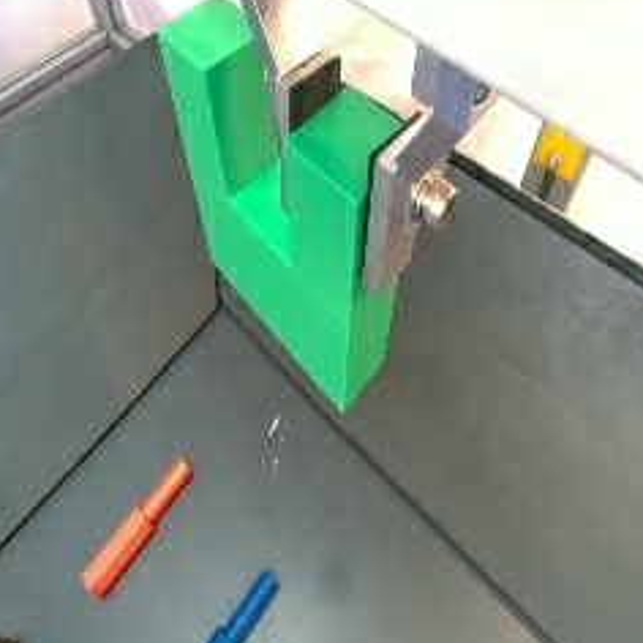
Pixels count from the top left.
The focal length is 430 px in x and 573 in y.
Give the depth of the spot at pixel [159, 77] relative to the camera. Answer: The z-distance from the camera to the spot at pixel [159, 77] is 41.9 cm.
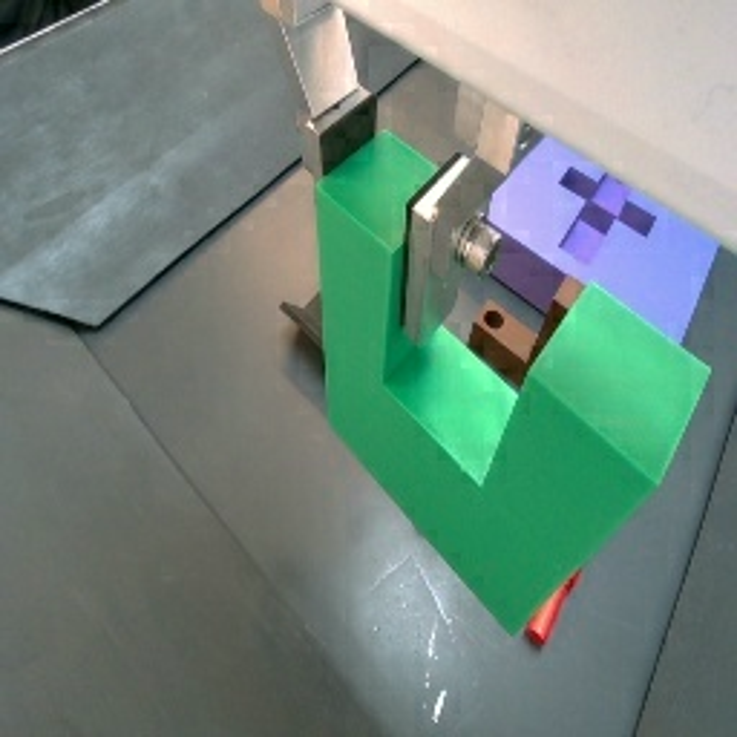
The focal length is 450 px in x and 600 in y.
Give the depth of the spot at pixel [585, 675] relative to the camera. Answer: The z-distance from the camera to the spot at pixel [585, 675] is 34.2 cm.
